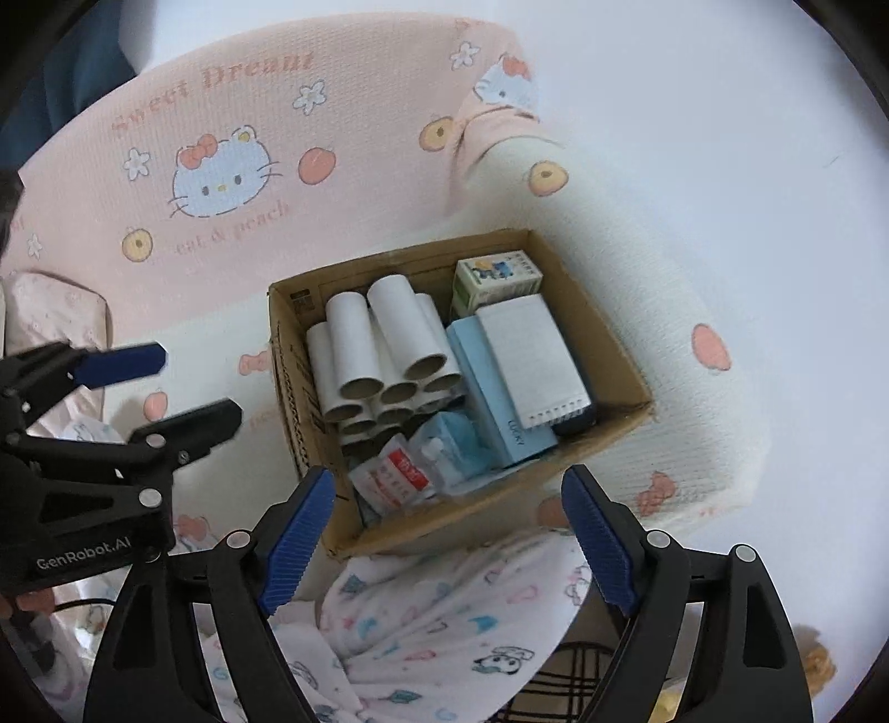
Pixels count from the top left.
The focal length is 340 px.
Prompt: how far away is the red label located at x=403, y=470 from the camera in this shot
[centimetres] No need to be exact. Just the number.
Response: 36

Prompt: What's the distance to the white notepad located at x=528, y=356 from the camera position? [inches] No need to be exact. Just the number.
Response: 13

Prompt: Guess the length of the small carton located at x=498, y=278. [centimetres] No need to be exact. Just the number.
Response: 10

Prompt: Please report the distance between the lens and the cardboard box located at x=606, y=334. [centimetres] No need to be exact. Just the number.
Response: 31

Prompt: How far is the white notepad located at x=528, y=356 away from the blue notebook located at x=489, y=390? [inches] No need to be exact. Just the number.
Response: 2

